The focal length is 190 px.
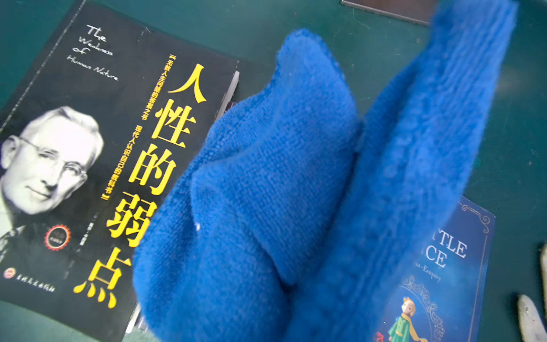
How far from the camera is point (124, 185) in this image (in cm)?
14.4

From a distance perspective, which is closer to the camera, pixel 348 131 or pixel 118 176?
pixel 348 131

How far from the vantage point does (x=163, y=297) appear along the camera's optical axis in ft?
0.249

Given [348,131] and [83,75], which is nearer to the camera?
[348,131]

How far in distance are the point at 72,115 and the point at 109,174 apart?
0.053 m

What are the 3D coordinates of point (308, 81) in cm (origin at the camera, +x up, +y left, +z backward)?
(2.8, -1.3, -6.8)

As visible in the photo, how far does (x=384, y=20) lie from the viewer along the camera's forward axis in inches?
9.74

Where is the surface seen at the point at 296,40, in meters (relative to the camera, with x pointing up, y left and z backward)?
(0.043, -0.009, -0.070)

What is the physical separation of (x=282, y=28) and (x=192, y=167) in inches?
8.11

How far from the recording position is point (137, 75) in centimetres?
15.8

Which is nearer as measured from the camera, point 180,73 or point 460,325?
point 180,73

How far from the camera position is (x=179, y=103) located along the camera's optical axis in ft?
0.519

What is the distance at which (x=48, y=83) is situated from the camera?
14.8 centimetres

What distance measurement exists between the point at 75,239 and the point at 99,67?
124 mm

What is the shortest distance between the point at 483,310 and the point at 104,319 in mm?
369

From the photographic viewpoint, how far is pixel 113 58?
158 mm

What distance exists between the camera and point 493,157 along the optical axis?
0.832 feet
